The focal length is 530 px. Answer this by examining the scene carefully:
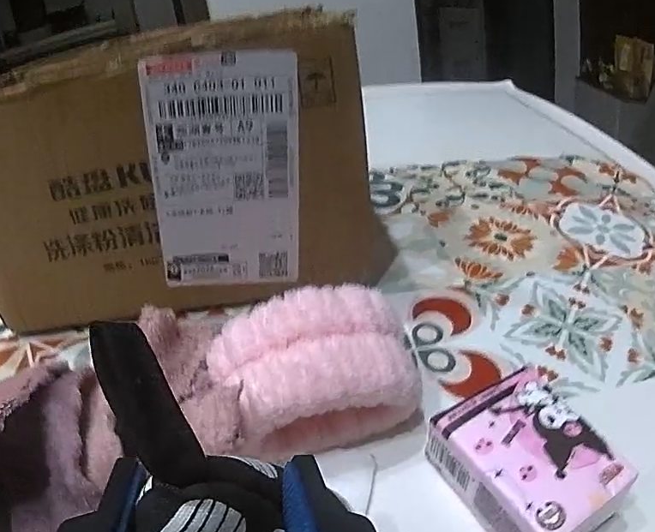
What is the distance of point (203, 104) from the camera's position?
0.240 meters

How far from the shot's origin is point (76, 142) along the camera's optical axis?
0.775 ft

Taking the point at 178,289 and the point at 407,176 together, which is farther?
the point at 407,176

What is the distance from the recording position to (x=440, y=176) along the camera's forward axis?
45.1 centimetres

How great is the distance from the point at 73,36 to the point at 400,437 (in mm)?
3577

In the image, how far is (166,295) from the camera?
0.292m

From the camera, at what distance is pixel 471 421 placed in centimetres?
19.1

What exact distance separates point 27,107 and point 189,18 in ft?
4.350

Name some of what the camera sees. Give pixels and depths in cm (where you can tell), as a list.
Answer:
- small pink carton (536,471): 16.7 cm
- mauve cloth (69,454): 16.1 cm
- cardboard box (159,180): 25.5 cm
- fluffy pink band (313,377)

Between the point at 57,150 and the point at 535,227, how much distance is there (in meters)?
0.316

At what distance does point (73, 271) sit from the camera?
27.4 centimetres

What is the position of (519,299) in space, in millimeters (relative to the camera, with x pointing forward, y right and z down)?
(298, 114, 17)

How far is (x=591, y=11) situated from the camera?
214.5cm

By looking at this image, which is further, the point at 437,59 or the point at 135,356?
the point at 437,59

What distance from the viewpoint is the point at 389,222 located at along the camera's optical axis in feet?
1.259

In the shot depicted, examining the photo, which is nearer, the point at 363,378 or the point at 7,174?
the point at 363,378

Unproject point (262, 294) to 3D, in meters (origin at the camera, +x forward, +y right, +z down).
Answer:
(0.301, -0.037, 0.016)

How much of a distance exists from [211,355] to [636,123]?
2.439 meters
